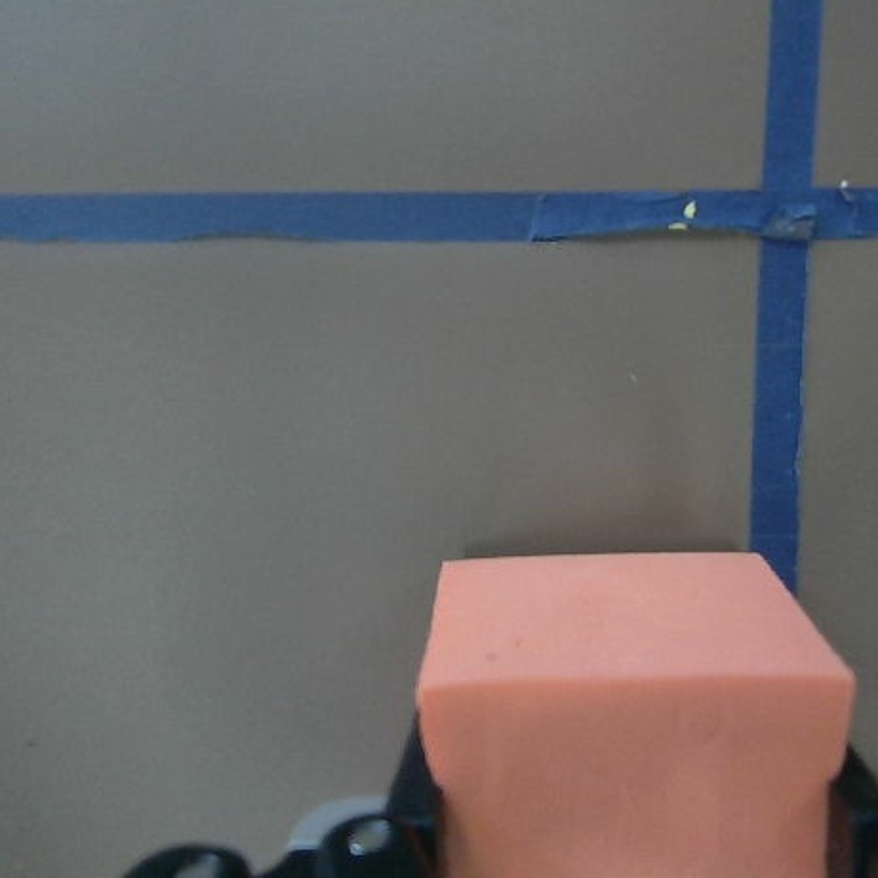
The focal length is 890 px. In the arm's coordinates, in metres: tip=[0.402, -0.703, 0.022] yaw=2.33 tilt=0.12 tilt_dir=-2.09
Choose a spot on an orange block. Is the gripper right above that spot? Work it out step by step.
Orange block: at (637, 715)
Where the gripper would land: (616, 742)
Gap right in the picture ≈ 0.002 m
Gap up in the picture ≈ 0.020 m
Picture right, in the arm's axes = (cos(yaw), sin(yaw)) = (cos(2.33), sin(2.33)) = (-0.688, 0.725)
Picture up, in the arm's axes = (-sin(yaw), cos(yaw)) = (-0.725, -0.688)
Move = gap right × picture right + gap up × picture up = 0.002 × (-0.688, 0.725) + 0.020 × (-0.725, -0.688) = (-0.016, -0.012) m
Target = tip + move = (0.402, -0.703) + (-0.016, -0.012) = (0.386, -0.715) m
Length of the move = √((-0.016)² + (-0.012)²) = 0.02000 m
Lined up (within 0.02 m)? 0.02000 ≥ 0.02, so no
